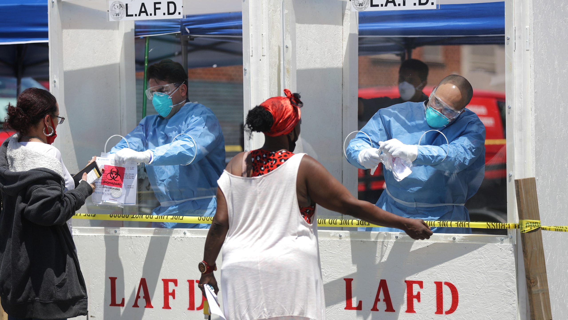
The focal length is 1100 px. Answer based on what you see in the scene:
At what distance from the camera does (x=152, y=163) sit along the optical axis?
6.77 metres

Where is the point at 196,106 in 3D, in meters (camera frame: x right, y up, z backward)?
(-0.60, 0.36, -7.48)

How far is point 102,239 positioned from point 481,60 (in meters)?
2.75

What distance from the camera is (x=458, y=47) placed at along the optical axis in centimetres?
730

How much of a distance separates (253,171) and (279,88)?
285cm

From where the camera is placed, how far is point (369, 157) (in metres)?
6.12

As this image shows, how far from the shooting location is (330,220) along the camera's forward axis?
661 centimetres

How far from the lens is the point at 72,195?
526 centimetres

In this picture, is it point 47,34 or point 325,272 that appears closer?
point 325,272

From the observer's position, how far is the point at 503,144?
664 centimetres

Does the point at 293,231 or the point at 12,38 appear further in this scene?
the point at 12,38

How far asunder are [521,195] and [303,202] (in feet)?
6.56

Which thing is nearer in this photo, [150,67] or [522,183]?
[522,183]

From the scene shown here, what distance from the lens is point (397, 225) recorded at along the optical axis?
14.8ft

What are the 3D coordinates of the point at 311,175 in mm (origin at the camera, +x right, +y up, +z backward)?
(109, -61, -4285)

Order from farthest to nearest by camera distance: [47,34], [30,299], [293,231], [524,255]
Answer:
[47,34] → [524,255] → [30,299] → [293,231]

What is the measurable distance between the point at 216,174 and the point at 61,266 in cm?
230

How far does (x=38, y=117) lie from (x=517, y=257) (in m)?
2.73

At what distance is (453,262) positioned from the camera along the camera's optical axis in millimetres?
6242

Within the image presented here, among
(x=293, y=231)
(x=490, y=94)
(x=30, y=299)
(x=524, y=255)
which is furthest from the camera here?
(x=490, y=94)

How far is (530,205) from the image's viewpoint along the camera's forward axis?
5.95m

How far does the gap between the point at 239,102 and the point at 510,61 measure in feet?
7.12

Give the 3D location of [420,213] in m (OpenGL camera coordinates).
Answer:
(0.83, -0.33, -6.68)
